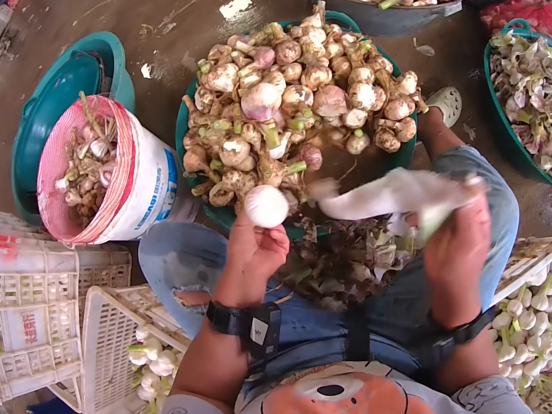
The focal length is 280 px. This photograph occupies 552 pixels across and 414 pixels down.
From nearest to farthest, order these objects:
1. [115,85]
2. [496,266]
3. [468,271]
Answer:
[468,271] → [496,266] → [115,85]

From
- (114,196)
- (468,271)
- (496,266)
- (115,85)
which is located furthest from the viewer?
(115,85)

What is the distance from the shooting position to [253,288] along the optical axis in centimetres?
33.7

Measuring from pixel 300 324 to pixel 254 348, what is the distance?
133 millimetres

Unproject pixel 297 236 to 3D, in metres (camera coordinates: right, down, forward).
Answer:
(0.046, 0.064, 0.590)

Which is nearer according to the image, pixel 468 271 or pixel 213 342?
pixel 468 271

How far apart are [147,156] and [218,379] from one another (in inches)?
16.36

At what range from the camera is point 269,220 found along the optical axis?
0.34 meters

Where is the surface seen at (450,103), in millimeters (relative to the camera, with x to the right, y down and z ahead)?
(482, -284, 625)

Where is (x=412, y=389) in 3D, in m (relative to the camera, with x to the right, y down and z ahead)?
(0.135, 0.194, 0.217)

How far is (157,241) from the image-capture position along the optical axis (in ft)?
1.44

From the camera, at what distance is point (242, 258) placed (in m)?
0.35

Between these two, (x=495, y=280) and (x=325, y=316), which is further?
(x=325, y=316)

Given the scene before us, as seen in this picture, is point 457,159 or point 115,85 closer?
point 457,159

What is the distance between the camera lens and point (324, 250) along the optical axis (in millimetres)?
568

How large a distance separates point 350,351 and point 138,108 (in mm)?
997

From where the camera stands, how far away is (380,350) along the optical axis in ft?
1.09

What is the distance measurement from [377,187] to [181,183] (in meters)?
0.51

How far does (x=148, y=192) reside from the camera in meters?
0.52

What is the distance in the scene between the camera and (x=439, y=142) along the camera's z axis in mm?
533

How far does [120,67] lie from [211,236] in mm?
628

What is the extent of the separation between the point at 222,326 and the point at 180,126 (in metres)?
0.49

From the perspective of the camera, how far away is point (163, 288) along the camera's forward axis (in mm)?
426
